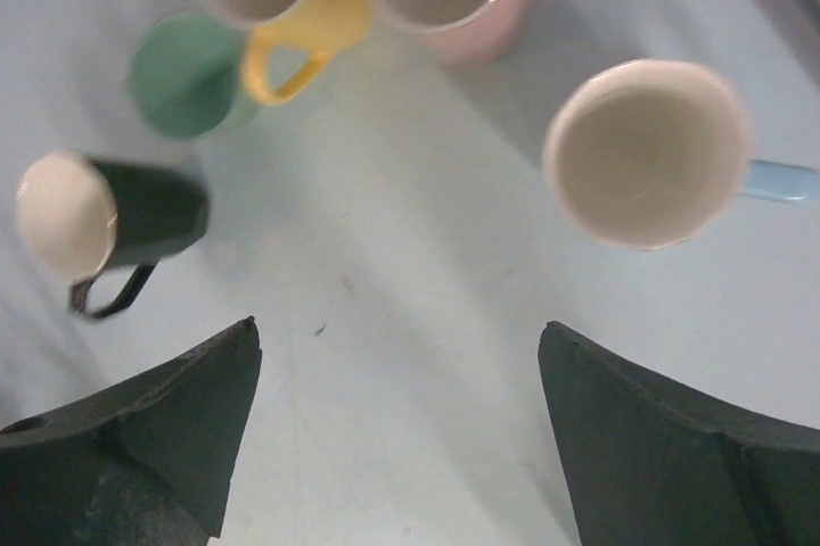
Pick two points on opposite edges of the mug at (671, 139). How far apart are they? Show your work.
Physical span ≈ 7.6 cm
Edge pixels: (646, 61), (701, 228)
Span in pixels = √((701 - 646)² + (228 - 61)²) = 176 px
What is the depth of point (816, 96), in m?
0.283
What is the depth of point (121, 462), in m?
0.075
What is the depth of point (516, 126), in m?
0.334
